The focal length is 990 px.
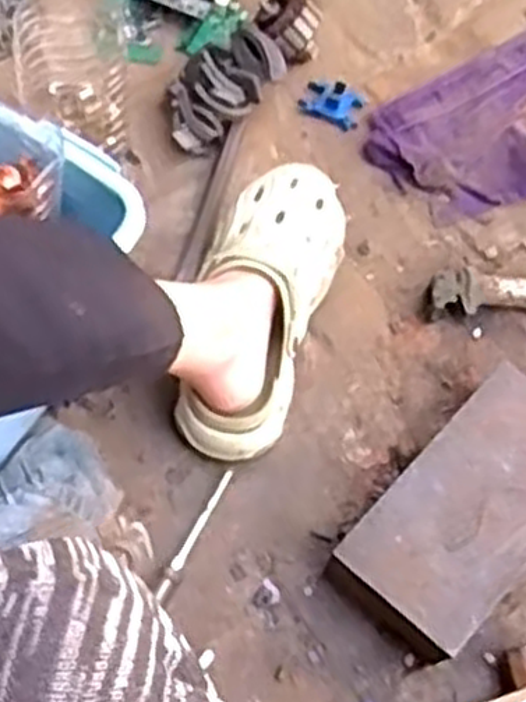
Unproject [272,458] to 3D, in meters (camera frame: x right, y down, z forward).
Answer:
(0.008, 0.094, 0.853)

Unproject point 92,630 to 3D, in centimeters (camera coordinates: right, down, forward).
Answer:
(-4.5, 7.4, 25.4)

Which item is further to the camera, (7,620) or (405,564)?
(405,564)

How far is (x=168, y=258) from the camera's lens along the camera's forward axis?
921mm

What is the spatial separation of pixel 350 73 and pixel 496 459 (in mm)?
434

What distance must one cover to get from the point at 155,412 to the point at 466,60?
481 millimetres

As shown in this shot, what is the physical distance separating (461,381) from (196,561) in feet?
0.936

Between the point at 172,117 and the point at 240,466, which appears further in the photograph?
the point at 172,117

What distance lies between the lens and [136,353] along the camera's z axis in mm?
658

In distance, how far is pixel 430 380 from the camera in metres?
0.891

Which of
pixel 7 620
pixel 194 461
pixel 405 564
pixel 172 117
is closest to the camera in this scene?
pixel 7 620

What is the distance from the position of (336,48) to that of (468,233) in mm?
239

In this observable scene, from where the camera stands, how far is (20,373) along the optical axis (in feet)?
1.902

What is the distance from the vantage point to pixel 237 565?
0.814 m

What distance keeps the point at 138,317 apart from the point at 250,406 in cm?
17.1

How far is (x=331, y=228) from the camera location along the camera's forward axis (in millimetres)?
872

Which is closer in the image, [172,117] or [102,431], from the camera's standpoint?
[102,431]

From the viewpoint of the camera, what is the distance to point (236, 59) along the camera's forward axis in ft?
3.126

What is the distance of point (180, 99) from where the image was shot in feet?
3.091

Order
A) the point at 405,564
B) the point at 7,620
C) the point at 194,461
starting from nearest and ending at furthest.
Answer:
the point at 7,620
the point at 405,564
the point at 194,461

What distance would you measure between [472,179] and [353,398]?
244 millimetres

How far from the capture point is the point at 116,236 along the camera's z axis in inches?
29.55

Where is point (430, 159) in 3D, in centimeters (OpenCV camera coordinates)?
(15.5, -17.7, 95.7)
